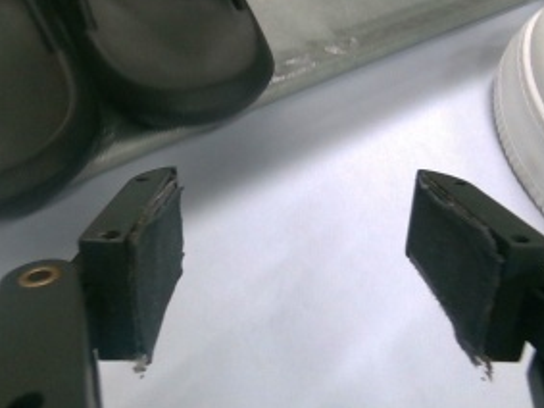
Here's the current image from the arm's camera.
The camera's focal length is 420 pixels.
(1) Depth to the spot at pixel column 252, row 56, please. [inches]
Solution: 8 in
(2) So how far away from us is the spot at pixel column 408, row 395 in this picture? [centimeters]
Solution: 14 cm
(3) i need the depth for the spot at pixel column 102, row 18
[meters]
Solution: 0.20 m
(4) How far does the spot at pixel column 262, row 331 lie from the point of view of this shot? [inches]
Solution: 6 in
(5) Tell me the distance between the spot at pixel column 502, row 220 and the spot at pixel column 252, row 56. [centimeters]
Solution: 15 cm
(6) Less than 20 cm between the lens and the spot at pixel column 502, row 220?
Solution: yes
